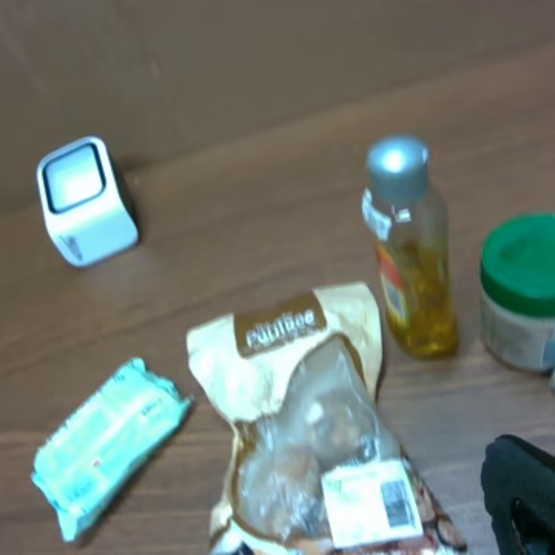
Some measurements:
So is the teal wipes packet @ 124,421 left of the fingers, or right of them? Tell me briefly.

My answer: left.

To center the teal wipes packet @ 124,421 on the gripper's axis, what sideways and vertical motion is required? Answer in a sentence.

Move 9.5 cm to the left and 19.2 cm down.

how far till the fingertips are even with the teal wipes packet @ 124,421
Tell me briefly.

The teal wipes packet @ 124,421: 23.2 cm.

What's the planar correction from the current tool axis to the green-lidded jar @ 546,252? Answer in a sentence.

The in-plane displacement from the gripper axis to the green-lidded jar @ 546,252 amounts to 17.2 cm to the right and 3.5 cm down.

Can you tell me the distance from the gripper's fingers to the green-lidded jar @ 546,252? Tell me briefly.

Around 26.2 cm to the green-lidded jar @ 546,252.

